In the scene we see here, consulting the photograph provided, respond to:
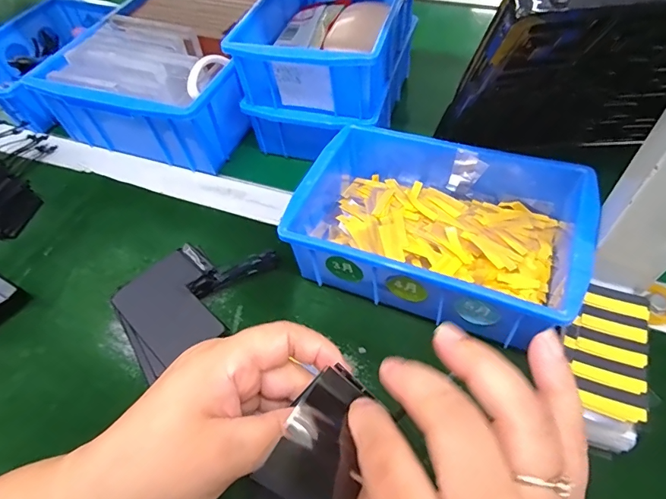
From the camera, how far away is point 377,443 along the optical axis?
153 millimetres

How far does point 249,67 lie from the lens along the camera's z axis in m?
0.357

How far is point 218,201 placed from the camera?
411mm

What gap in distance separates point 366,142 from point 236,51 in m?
0.129

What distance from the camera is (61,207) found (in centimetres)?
42.3

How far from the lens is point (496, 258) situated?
0.311 metres

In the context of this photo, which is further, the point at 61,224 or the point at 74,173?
the point at 74,173

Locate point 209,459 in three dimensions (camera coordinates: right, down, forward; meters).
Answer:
(-0.048, 0.083, 0.169)

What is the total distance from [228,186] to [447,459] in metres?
0.343

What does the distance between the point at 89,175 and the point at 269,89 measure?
0.221 m

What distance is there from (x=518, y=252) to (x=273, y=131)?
25.3cm

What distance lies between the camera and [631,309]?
10.60 inches

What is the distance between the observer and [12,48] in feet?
1.807

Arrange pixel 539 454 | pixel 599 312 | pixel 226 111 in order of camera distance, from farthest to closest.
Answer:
pixel 226 111, pixel 599 312, pixel 539 454

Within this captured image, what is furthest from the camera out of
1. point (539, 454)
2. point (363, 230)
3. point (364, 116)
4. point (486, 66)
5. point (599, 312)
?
point (364, 116)

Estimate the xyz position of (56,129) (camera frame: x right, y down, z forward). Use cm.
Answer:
(-33.5, -14.6, 51.9)

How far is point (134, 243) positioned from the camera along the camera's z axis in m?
0.386

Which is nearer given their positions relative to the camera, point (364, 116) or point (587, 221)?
point (587, 221)

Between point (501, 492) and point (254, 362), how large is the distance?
0.111m

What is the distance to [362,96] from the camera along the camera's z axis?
13.92 inches

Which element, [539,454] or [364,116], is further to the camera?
[364,116]

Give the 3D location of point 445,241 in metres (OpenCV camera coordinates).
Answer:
(0.086, -0.006, 0.329)

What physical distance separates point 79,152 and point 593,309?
514 millimetres
